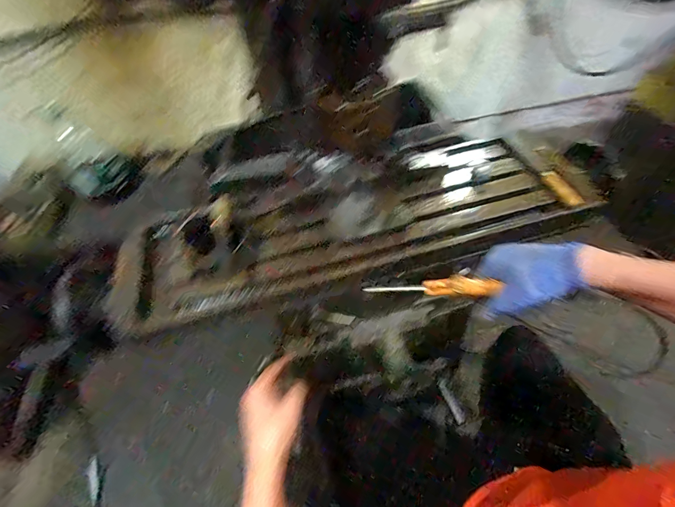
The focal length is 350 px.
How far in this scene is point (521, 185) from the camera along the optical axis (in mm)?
629

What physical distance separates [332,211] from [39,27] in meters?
1.36

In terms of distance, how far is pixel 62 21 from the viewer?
118.7cm

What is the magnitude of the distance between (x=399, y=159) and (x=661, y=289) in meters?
0.41

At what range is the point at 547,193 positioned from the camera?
0.60m

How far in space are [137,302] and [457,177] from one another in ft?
1.95

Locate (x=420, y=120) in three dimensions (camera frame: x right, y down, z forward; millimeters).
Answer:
(164, -265, 694)

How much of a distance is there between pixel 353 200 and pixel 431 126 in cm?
25.2

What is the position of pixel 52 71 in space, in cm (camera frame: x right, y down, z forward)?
(-99.2, -63.6, 121.8)

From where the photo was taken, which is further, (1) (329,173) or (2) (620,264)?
(1) (329,173)

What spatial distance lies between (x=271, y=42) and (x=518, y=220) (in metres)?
0.57

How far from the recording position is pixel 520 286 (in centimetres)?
39.1

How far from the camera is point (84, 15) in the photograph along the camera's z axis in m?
1.19

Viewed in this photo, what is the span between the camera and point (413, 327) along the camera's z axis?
0.65m

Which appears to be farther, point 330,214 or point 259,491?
point 330,214

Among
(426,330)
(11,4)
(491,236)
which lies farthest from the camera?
(11,4)

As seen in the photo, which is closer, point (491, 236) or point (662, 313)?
point (662, 313)

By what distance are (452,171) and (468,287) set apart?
0.33 m

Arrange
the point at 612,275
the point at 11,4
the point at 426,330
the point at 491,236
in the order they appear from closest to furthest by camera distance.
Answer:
the point at 612,275, the point at 491,236, the point at 426,330, the point at 11,4

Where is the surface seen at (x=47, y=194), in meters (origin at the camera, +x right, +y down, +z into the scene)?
(-1.091, -0.221, 1.315)

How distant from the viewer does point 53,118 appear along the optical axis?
1.28 m

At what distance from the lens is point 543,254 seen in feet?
1.28

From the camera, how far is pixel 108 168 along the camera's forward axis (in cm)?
139.3
